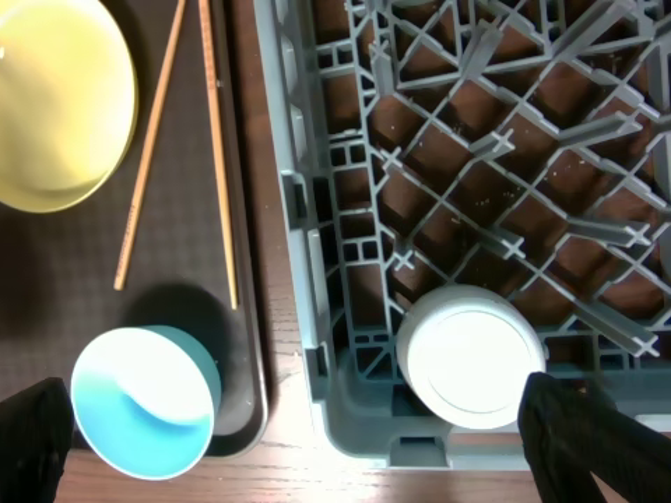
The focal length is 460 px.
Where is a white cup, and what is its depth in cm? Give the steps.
Position in the image: (469, 355)
Edge pixels: (434, 412), (502, 298)
Size in the image = √((502 - 434)² + (412 - 298)²) = 133 px
Actual size ≈ 5.9 cm
Depth = focal length × actual size / size in the image = 460 × 5.9 / 133 = 20.4 cm
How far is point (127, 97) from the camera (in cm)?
35.3
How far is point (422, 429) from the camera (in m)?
0.263
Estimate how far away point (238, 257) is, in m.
0.350
